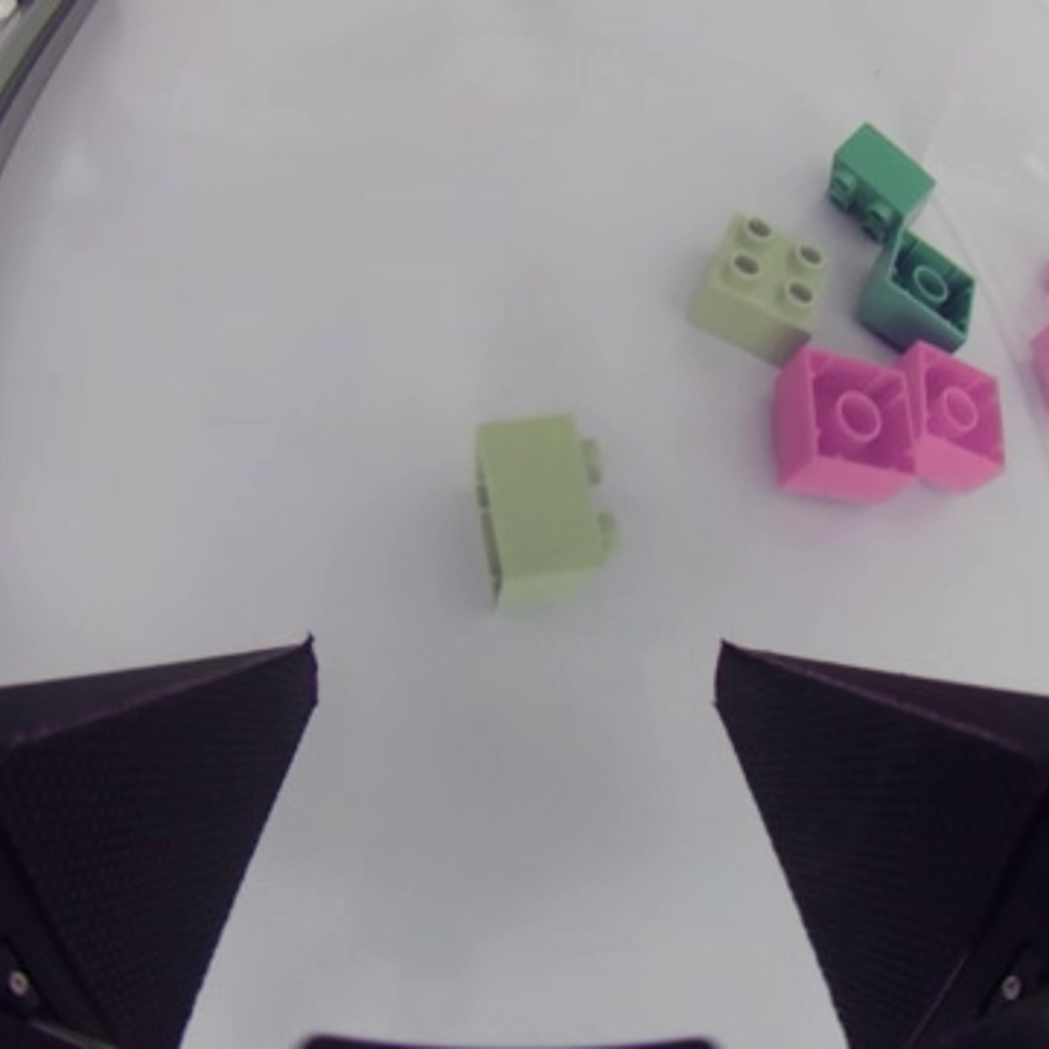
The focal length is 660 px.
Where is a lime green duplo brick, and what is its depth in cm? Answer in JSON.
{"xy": [540, 464], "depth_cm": 12.4}
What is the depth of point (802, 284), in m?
0.158
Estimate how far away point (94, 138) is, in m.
0.191
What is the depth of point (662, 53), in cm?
23.0
